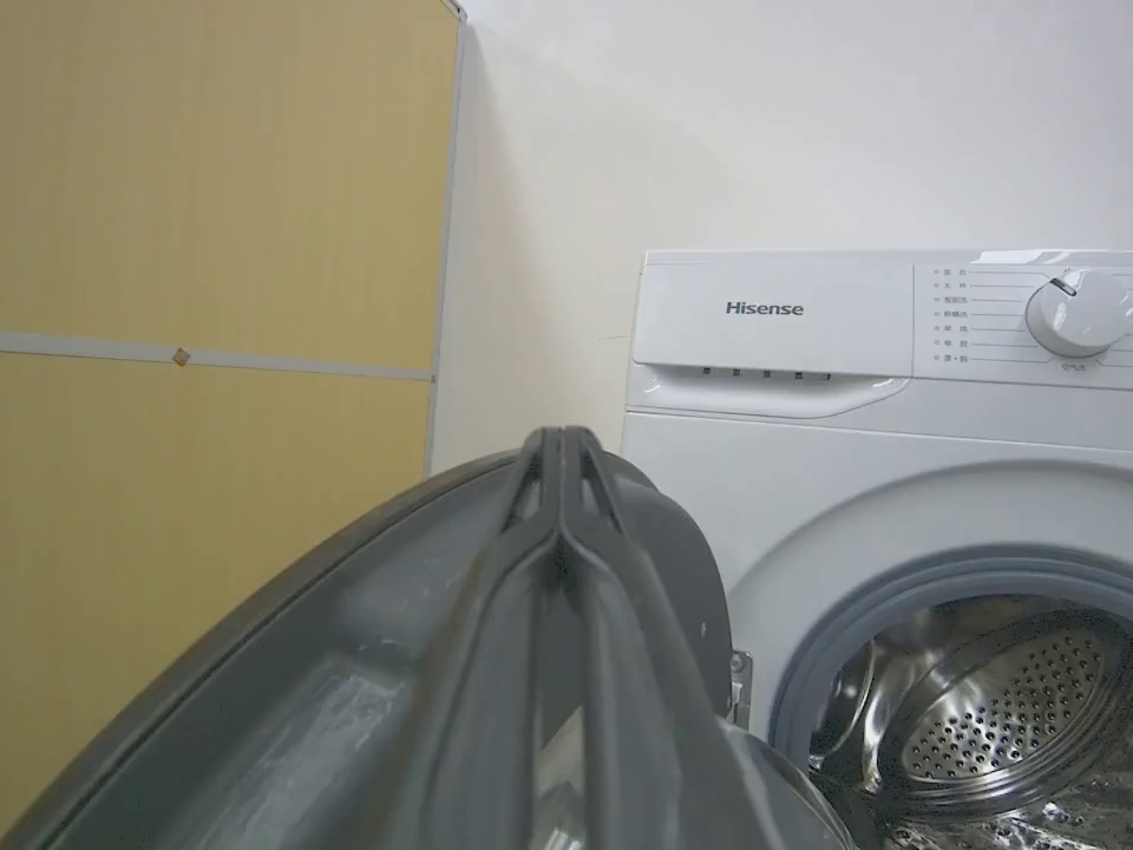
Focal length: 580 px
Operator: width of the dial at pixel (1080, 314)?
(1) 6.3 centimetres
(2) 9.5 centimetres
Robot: (1) 6.3 centimetres
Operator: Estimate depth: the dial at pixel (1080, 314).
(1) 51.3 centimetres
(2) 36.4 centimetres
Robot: (2) 36.4 centimetres
